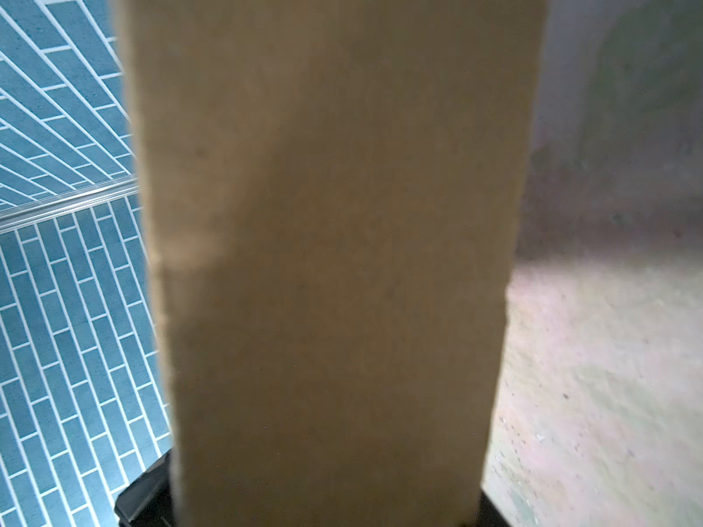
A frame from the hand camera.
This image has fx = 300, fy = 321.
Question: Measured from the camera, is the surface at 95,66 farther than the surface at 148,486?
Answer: Yes

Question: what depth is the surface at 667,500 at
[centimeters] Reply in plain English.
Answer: The depth is 12.2 cm.

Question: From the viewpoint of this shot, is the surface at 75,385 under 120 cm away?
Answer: Yes

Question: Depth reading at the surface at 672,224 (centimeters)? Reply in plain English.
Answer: 9.5 cm.

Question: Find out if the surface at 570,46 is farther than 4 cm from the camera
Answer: Yes

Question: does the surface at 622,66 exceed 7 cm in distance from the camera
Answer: Yes

